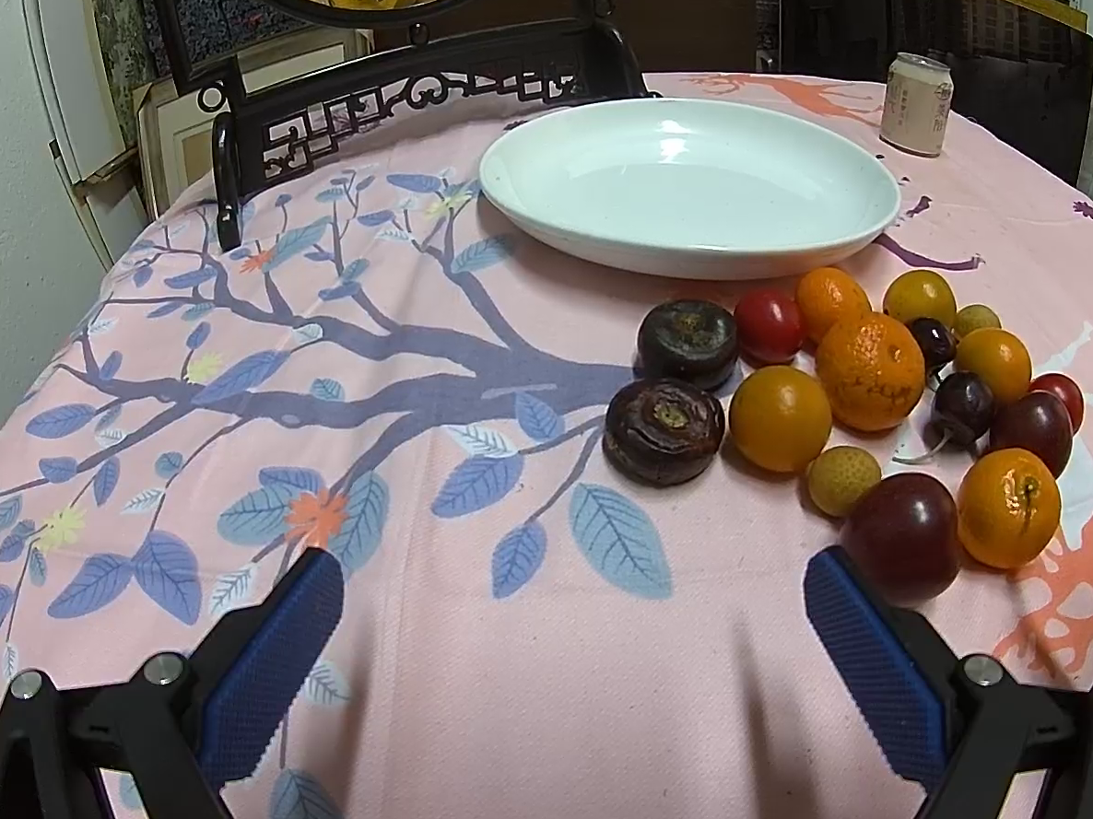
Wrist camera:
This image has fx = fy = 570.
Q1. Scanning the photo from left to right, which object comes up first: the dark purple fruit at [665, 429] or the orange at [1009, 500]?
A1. the dark purple fruit

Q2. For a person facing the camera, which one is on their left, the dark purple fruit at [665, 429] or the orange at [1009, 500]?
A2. the orange

